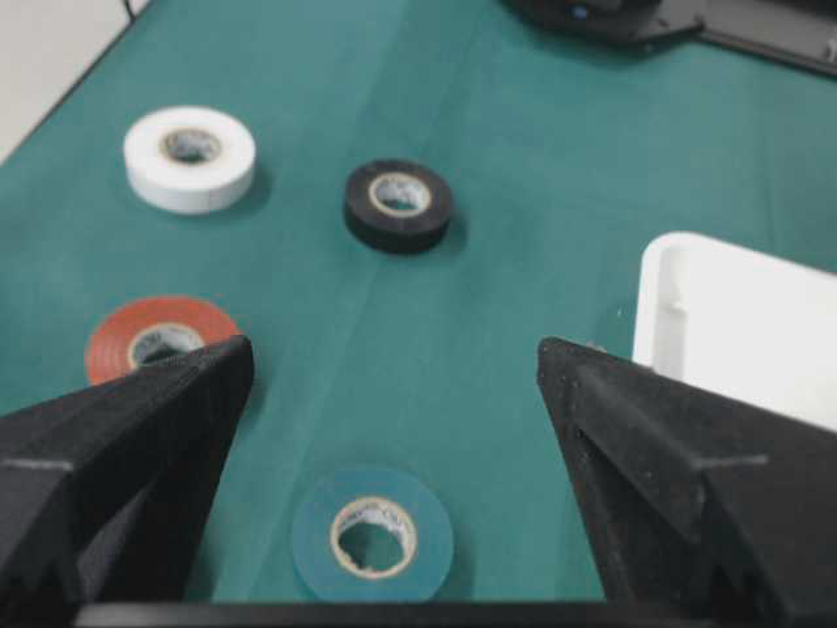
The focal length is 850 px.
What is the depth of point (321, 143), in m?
0.55
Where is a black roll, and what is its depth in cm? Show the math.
Position in the image: (399, 203)
Edge pixels: (346, 200), (451, 212)
Apparent size = √((451 − 346)² + (212 − 200)²) = 106 px
Actual size ≈ 6.2 cm
Depth = focal length × actual size ÷ apparent size = 850 × 6.2 ÷ 106 = 49.7 cm
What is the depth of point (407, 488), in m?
0.38
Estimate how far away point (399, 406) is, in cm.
42.6
